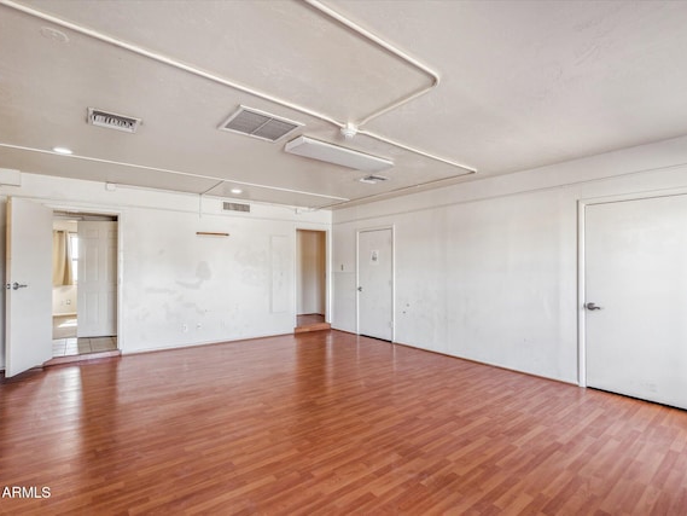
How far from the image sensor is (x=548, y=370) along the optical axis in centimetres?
415

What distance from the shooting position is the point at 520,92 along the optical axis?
2413 mm

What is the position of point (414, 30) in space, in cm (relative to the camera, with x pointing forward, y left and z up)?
(178, -37, 117)

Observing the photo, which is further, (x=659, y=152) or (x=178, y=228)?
(x=178, y=228)

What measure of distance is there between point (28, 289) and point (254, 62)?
453cm

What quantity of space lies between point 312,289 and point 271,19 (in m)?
7.91

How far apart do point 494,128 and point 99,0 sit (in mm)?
2852

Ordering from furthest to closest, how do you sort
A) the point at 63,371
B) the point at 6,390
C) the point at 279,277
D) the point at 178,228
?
the point at 279,277
the point at 178,228
the point at 63,371
the point at 6,390

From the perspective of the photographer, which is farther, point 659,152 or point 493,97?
point 659,152

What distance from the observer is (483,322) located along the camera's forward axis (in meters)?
4.82

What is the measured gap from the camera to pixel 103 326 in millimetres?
6456

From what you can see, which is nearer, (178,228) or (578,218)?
(578,218)

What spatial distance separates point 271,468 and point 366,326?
454cm

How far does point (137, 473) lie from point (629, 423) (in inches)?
154

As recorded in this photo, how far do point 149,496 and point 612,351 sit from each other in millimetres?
4350

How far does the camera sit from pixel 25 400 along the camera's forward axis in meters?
3.58

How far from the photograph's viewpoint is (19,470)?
2340 millimetres

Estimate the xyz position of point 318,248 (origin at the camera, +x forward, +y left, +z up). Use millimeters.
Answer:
(9383, 672, 259)

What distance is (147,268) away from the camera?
559 cm

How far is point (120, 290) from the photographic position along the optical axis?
5310 millimetres

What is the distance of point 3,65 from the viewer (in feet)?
6.99

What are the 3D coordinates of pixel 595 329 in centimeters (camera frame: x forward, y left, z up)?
(380, -279, -79)

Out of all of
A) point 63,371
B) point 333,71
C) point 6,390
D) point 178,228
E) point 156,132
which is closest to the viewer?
point 333,71
